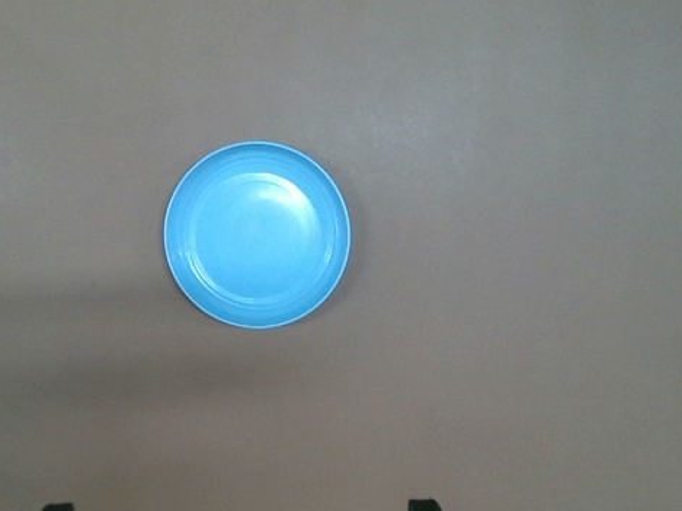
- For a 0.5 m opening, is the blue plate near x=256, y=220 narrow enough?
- yes
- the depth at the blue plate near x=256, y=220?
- 609 mm
